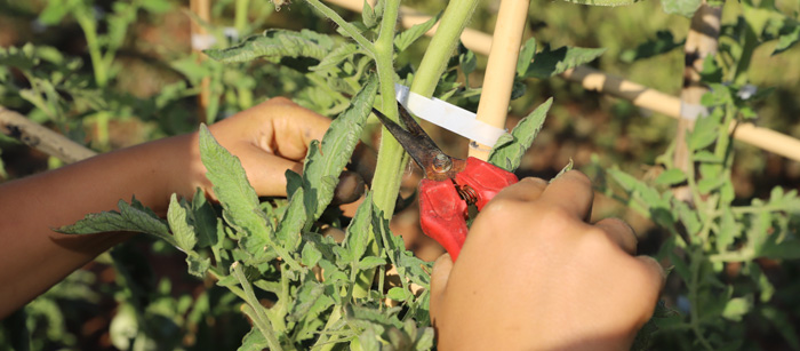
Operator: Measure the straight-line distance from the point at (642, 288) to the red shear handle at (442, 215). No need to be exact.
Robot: Around 107 mm.
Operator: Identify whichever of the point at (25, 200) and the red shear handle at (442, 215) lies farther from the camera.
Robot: The point at (25, 200).
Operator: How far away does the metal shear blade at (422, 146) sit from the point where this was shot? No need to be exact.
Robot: Around 534 mm.
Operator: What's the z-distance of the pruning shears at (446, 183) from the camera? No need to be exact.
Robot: Around 531 mm.
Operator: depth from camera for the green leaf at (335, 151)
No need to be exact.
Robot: Around 516 mm.
